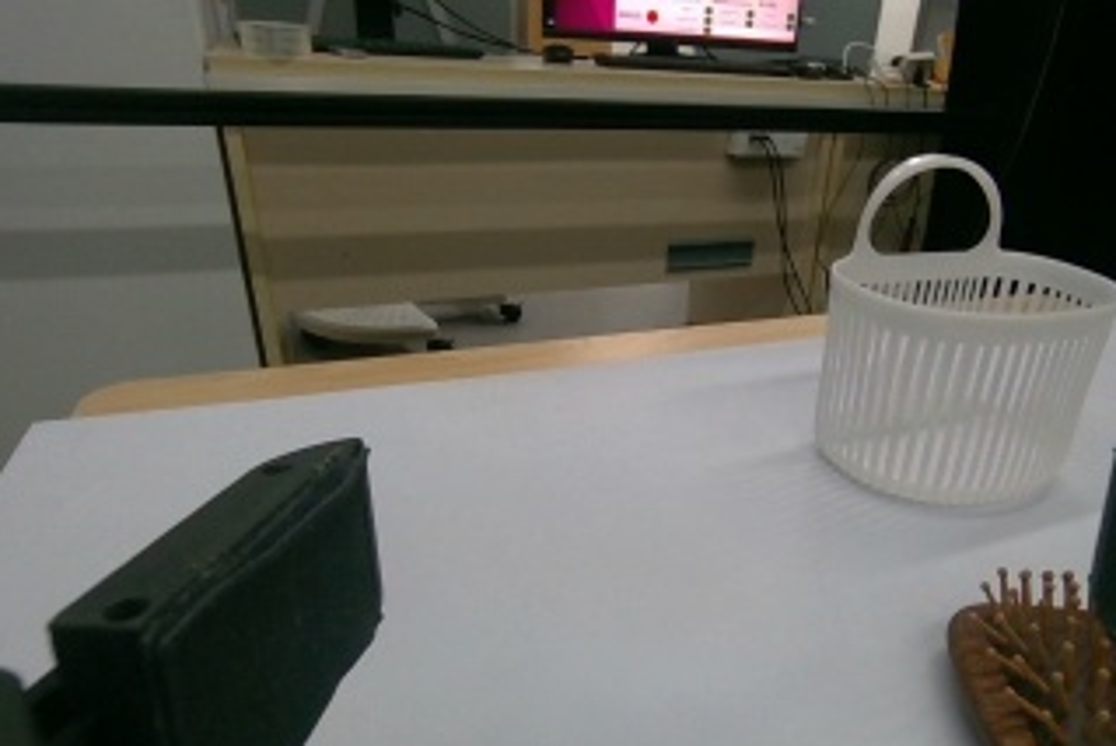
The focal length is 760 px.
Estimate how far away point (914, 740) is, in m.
0.228
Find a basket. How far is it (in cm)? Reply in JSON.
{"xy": [967, 337], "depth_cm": 30.1}
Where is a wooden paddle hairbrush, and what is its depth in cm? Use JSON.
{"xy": [1093, 744], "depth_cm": 20.4}
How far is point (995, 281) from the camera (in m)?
0.399
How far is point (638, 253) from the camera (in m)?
1.606
